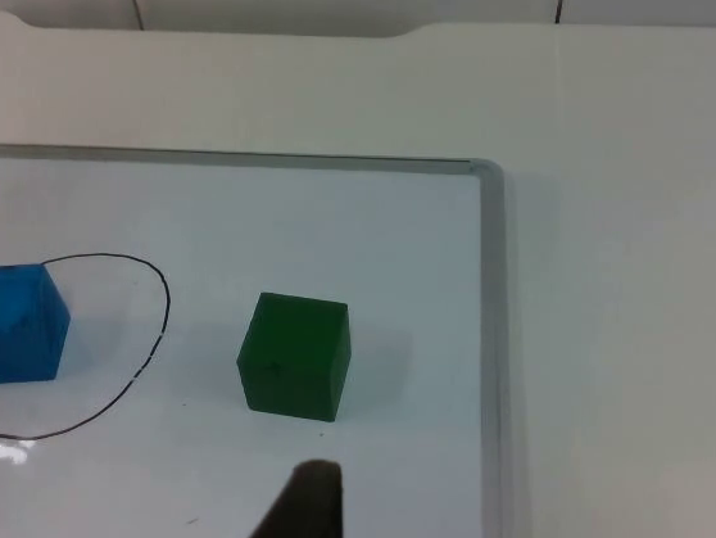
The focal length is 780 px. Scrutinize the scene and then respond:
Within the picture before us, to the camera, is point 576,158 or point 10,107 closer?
point 576,158

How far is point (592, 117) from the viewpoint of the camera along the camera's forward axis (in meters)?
0.616

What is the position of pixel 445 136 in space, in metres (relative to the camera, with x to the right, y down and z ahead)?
(0.068, -0.102, 0.607)

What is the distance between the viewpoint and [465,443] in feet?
1.359

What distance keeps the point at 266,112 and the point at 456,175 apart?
17.2 centimetres

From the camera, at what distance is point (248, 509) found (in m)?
0.394

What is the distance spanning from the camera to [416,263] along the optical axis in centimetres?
51.0

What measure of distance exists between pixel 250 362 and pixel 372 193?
0.203 metres

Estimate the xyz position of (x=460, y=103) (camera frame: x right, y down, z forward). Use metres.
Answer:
(0.082, -0.134, 0.638)

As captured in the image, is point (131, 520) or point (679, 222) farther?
point (679, 222)

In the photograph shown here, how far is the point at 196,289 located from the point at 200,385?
7.7 cm

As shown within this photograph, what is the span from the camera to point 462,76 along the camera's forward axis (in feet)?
2.181

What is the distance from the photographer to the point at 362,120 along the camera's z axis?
628mm

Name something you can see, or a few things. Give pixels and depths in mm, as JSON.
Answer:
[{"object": "green cube", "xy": [295, 355], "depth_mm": 398}]

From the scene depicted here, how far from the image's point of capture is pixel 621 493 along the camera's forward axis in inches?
15.42

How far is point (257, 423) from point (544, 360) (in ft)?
0.554

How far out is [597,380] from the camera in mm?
440

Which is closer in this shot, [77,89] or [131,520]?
[131,520]
